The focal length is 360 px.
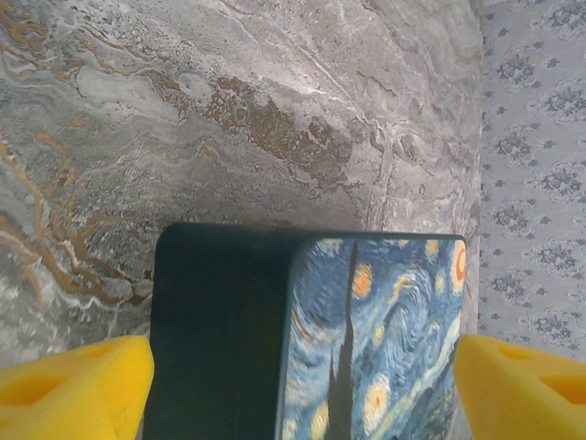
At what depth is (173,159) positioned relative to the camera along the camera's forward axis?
0.495 ft

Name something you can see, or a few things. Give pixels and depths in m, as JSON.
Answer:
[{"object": "starry-night box", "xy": [366, 339], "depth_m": 0.133}]

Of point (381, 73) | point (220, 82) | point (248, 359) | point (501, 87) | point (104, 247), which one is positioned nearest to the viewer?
point (248, 359)

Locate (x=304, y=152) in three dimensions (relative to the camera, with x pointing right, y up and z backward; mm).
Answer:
(4, 41, -217)

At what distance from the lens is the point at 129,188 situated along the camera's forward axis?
13.7 cm

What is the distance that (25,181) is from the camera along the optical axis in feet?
0.368

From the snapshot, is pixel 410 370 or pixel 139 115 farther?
pixel 410 370

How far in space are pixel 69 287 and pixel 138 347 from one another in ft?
0.181

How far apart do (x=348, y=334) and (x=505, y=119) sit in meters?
0.580

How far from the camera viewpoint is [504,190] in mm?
585

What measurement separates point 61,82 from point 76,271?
2.52 inches

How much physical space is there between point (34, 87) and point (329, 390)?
0.135 m

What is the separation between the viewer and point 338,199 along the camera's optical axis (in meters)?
0.247

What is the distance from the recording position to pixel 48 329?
0.119 meters

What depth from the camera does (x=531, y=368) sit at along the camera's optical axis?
2.75 inches

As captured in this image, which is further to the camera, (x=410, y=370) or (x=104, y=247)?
(x=410, y=370)

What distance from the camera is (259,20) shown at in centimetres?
18.3

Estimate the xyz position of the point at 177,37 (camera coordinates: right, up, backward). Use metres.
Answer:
(-0.050, 0.076, -0.148)
